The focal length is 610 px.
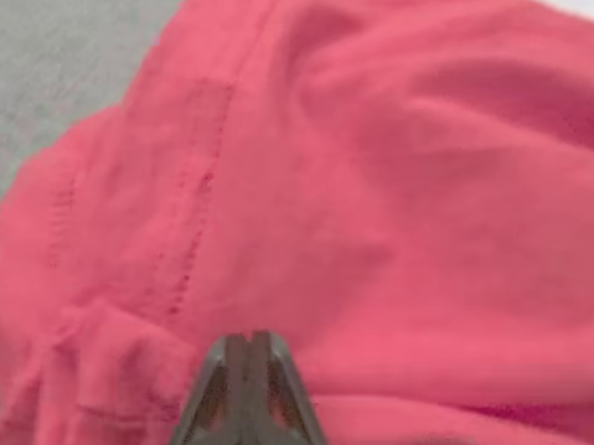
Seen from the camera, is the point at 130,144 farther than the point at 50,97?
No

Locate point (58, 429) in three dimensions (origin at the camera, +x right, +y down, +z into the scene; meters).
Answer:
(-0.039, 0.033, 0.093)

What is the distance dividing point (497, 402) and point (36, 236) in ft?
0.278

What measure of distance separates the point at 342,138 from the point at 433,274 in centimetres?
3.1

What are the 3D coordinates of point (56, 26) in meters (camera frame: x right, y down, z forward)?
(-0.086, -0.070, 0.222)

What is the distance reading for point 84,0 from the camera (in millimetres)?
234

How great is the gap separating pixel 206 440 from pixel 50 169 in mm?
75

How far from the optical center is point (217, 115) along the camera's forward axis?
0.371 feet

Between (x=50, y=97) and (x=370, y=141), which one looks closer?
(x=370, y=141)

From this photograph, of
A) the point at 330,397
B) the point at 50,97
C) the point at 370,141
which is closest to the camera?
the point at 330,397

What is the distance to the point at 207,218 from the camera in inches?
4.13

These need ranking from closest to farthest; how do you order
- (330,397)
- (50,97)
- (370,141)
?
(330,397), (370,141), (50,97)

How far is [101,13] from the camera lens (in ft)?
0.749

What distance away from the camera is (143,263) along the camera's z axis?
0.102m

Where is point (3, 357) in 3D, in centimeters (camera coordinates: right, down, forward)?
(-5.2, 2.4, 10.1)

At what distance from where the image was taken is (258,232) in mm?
105

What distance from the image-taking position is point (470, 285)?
10.2 centimetres

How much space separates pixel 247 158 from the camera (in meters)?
0.109

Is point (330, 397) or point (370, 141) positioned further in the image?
point (370, 141)

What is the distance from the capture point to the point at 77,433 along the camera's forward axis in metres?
0.091

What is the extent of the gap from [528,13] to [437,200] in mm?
55

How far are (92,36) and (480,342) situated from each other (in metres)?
0.177
